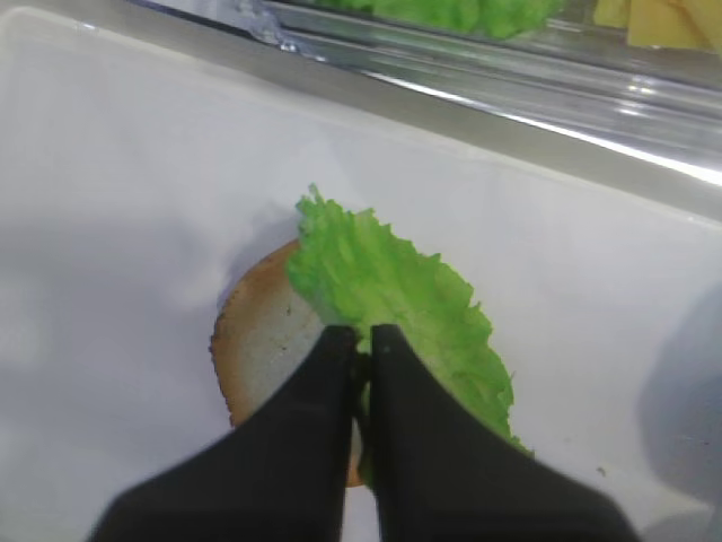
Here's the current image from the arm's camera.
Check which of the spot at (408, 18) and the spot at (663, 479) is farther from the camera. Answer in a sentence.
I'd go with the spot at (663, 479).

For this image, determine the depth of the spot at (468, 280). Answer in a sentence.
The depth is 22 cm.

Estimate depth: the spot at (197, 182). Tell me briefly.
Depth: 23 cm.

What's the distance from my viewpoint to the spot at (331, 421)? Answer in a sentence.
The camera is 8 cm from the spot at (331, 421).

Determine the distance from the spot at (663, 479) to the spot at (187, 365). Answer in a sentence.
I'd say 19 cm.

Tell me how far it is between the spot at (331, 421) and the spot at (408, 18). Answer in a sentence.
I'd say 14 cm.

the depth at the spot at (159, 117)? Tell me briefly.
Somewhere near 23 cm.

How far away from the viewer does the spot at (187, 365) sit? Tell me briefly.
Somewhere near 23 cm.

